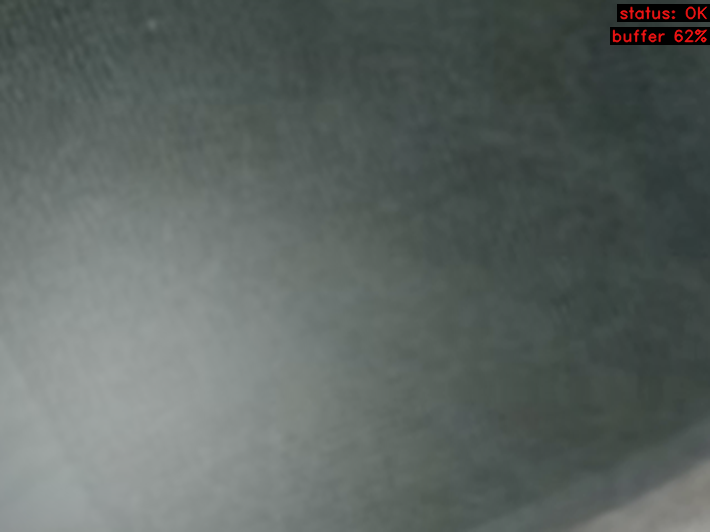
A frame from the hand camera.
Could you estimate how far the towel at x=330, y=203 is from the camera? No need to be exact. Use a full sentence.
From the look of it, the towel at x=330, y=203 is 24 cm from the camera.

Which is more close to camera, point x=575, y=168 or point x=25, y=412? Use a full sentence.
From the camera's viewpoint, the closer of point x=575, y=168 and point x=25, y=412 is point x=25, y=412.

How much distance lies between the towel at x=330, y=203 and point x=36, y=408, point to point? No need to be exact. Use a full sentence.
The towel at x=330, y=203 and point x=36, y=408 are 6 cm apart.

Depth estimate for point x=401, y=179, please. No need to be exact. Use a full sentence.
From where the picture was taken, point x=401, y=179 is about 24 cm away.

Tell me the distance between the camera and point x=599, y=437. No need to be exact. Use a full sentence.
From where the picture was taken, point x=599, y=437 is about 24 cm away.

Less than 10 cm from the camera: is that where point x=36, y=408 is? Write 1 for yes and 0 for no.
0

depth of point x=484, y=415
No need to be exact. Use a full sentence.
Looking through the camera, point x=484, y=415 is about 24 cm away.

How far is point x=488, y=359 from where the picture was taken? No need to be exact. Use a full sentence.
In camera coordinates, point x=488, y=359 has a depth of 24 cm.

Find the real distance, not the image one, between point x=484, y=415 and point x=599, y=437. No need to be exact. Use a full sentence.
The distance from point x=484, y=415 to point x=599, y=437 is 2 cm.

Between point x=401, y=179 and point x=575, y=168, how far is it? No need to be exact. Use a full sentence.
The direct distance between point x=575, y=168 and point x=401, y=179 works out to 4 cm.

